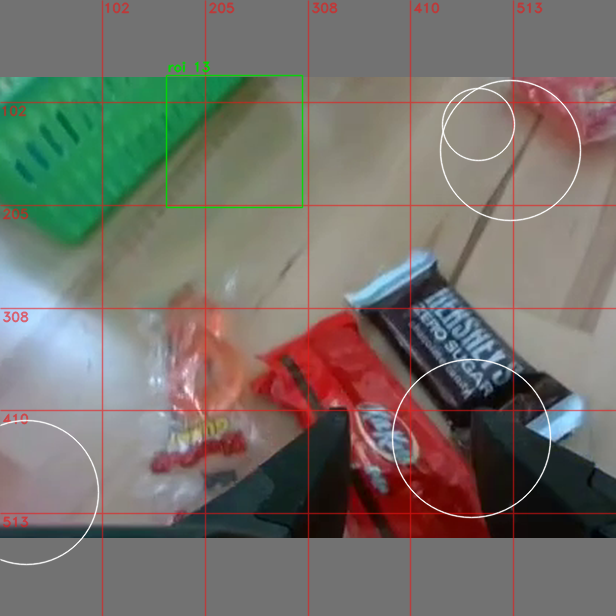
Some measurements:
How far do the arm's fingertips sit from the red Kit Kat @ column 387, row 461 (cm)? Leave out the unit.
1.2
